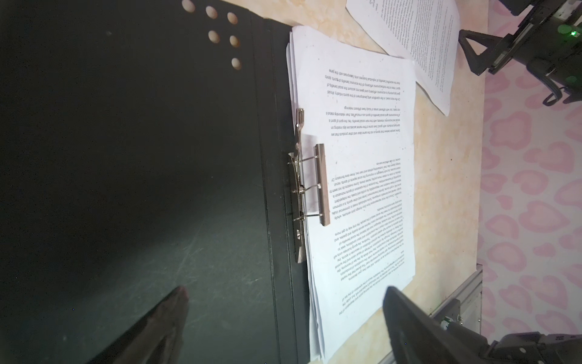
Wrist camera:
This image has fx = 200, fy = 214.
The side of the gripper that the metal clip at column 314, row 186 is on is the right.
